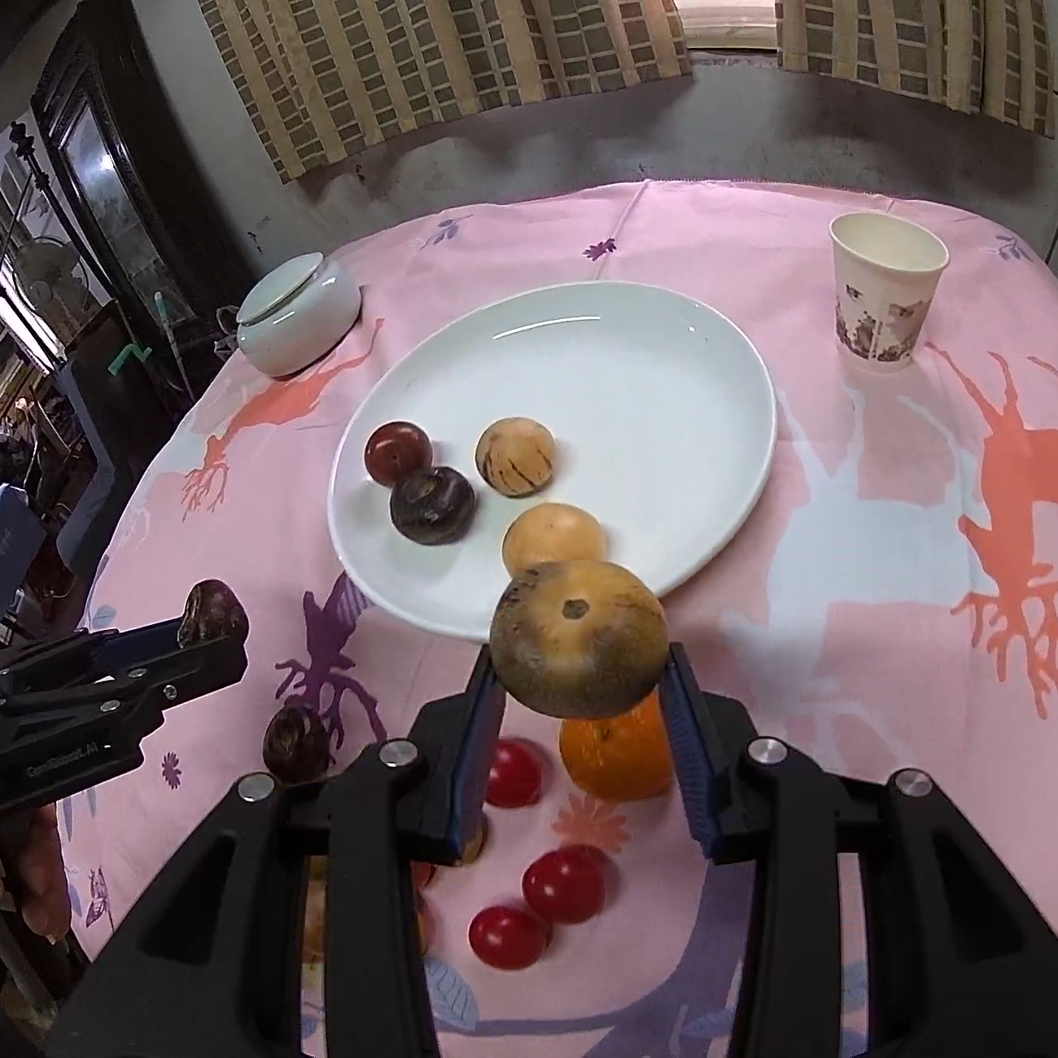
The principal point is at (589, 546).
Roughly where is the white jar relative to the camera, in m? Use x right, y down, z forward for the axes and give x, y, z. (-0.267, -0.207, 0.380)
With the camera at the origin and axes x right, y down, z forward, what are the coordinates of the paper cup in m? (0.161, -0.124, 0.220)
